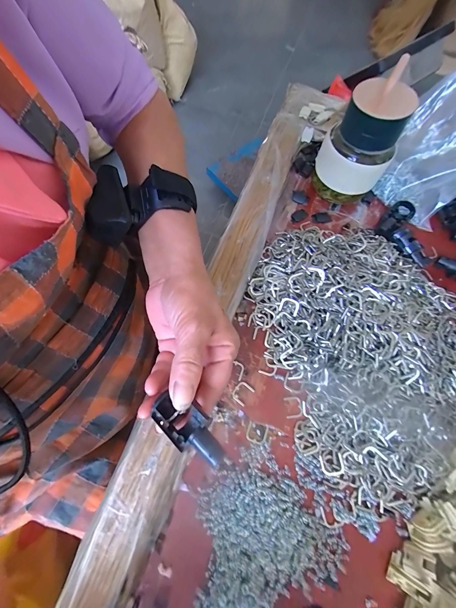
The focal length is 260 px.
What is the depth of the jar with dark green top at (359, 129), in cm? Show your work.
Endpoints: (409, 56), (321, 197)
Actual span ≈ 18.8 cm
Apparent span = √((409 - 321)² + (197 - 56)²) = 166 px
Depth = focal length × actual span / apparent span = 260 × 18.8 / 166 = 29.4 cm
